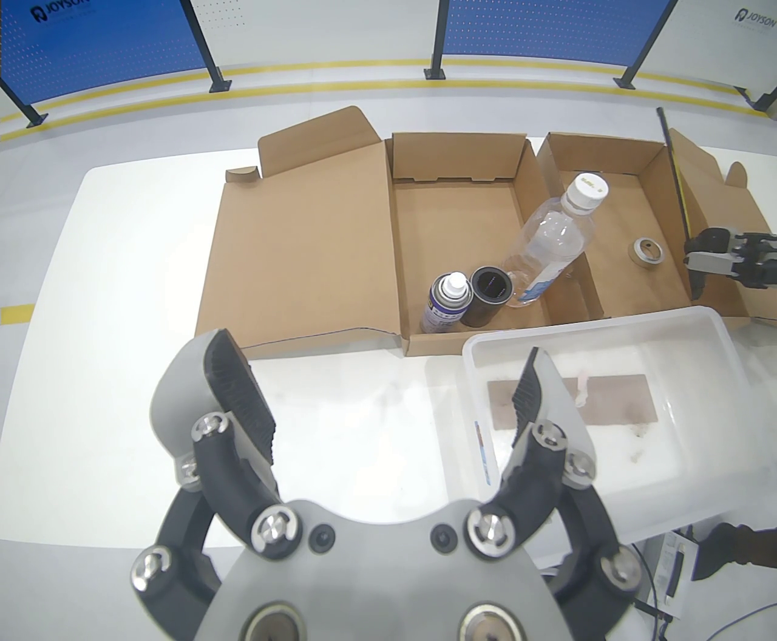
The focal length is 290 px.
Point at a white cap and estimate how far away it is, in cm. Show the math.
Location: (586, 192)
Edges: (572, 205), (601, 177)
Size in pixels = √((601 - 572)² + (205 - 177)²) = 40 px
True size ≈ 3.5 cm
Distance = focal length × true size / size in pixels = 290 × 3.5 / 40 = 25.4 cm
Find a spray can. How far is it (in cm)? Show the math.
Location: (451, 290)
Edges: (428, 298), (466, 309)
Size in pixels = √((466 - 428)² + (309 - 298)²) = 40 px
True size ≈ 4.0 cm
Distance = focal length × true size / size in pixels = 290 × 4.0 / 40 = 29.0 cm
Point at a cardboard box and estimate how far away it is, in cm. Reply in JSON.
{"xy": [328, 250], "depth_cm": 37.6}
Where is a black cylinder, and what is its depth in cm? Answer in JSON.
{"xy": [492, 286], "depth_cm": 34.0}
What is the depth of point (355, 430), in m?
0.343
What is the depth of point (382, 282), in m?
0.340
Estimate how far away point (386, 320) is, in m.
0.321
